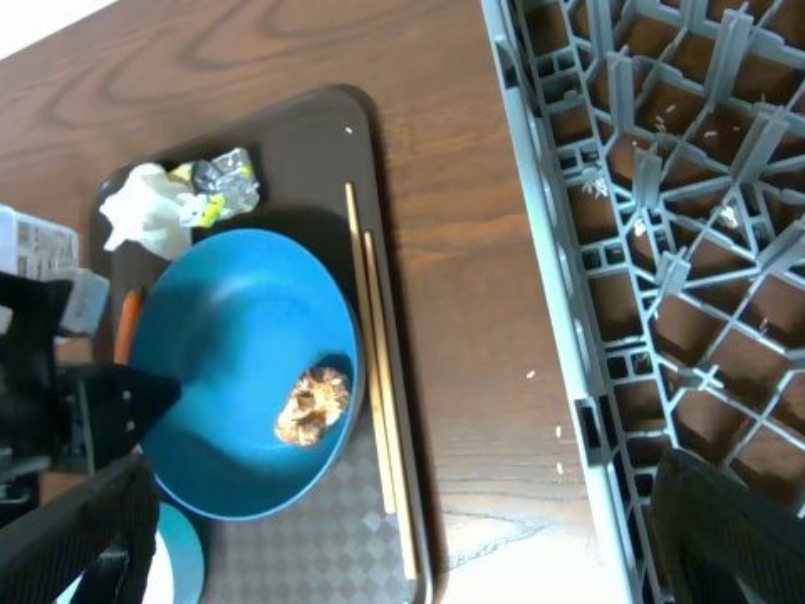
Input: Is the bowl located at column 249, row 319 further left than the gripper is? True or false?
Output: true
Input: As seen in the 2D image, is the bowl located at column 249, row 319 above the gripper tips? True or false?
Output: true
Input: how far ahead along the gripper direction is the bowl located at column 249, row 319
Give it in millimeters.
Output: 317
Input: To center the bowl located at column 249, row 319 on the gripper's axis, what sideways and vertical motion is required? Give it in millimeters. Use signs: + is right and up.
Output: (-130, -124)
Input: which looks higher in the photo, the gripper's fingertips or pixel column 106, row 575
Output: the gripper's fingertips
